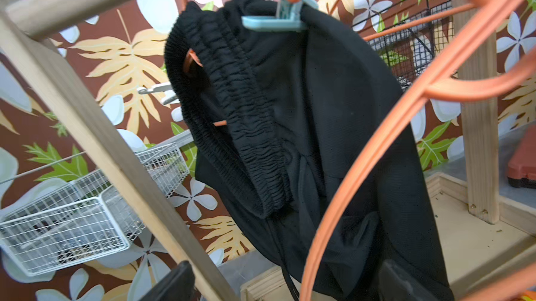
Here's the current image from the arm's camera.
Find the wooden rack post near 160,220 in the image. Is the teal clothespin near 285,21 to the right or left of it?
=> right
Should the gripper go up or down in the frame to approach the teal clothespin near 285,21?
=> up
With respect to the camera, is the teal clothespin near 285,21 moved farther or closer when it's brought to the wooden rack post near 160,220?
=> farther
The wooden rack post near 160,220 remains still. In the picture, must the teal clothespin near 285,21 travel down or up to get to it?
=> down
